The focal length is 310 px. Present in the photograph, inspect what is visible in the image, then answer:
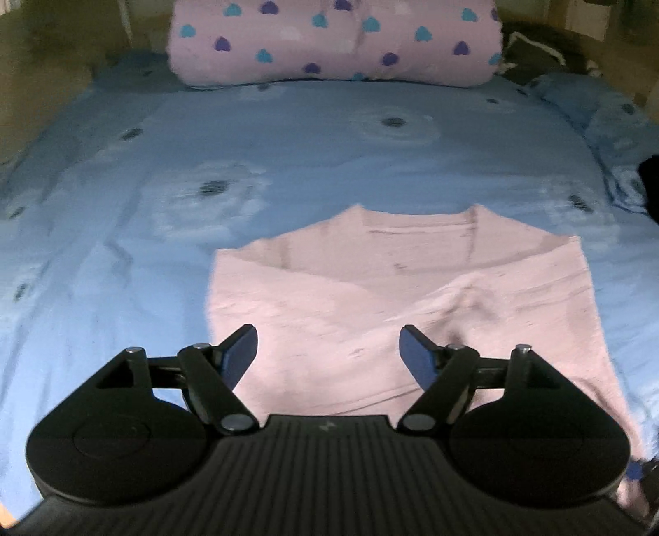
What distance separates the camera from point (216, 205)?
15.55 inches

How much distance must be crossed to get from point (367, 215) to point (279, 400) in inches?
9.15

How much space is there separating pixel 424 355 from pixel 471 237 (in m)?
0.28

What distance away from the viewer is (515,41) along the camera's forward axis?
76.0cm

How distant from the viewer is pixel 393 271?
318mm

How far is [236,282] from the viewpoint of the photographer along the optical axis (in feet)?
0.94

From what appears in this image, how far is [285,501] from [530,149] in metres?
0.67

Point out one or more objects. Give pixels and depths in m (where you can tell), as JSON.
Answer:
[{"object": "pink knit cardigan", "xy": [412, 297]}, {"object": "blue bedsheet", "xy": [123, 267], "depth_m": 0.333}]

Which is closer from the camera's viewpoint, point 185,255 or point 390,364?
point 390,364

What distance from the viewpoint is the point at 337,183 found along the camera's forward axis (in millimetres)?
420

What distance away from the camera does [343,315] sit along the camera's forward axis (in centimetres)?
27.0

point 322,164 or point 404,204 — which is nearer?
point 404,204

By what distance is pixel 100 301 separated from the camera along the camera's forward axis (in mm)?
300

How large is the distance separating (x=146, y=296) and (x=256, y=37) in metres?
0.61

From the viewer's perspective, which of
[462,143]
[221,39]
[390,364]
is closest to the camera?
[390,364]

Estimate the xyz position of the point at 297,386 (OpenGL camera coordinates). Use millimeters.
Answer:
(-26, -103, -234)

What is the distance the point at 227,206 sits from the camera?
0.39 meters

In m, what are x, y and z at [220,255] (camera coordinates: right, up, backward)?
(-0.116, 0.004, -0.312)
